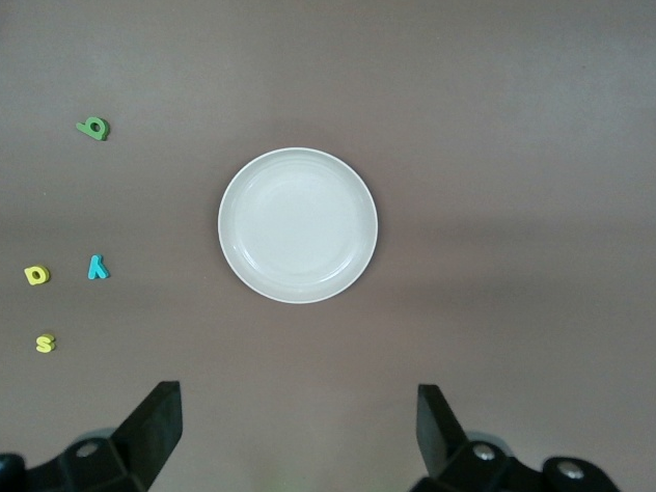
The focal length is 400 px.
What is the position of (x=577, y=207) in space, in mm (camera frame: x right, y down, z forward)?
(327, -51, 521)

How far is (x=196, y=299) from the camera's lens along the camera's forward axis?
0.550 meters

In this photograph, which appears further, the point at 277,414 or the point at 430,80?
the point at 277,414

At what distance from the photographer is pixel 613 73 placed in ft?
1.574

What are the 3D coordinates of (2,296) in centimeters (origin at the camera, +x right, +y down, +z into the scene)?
(-44.6, 6.9, 54.6)

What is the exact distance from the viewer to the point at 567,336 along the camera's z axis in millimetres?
569

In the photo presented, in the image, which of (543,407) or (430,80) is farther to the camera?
(543,407)

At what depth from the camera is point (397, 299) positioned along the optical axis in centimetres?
55.2

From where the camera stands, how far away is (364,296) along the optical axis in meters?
0.550

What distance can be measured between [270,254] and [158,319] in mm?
187

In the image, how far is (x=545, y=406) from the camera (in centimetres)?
59.8

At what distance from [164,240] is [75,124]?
17.5 cm

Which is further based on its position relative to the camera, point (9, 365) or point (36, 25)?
point (9, 365)

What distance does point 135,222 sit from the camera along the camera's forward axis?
522mm

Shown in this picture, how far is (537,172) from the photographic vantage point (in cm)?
51.0

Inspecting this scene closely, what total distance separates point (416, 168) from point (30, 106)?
1.571 feet

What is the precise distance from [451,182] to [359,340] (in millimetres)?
250

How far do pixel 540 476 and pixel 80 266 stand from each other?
58.4 centimetres

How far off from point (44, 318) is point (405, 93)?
570 mm

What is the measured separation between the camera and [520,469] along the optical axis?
104mm

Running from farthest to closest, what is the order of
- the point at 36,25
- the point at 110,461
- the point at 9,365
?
the point at 9,365, the point at 36,25, the point at 110,461

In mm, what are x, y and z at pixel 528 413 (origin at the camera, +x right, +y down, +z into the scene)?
(304, 254, 601)

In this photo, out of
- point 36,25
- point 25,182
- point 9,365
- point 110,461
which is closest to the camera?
point 110,461
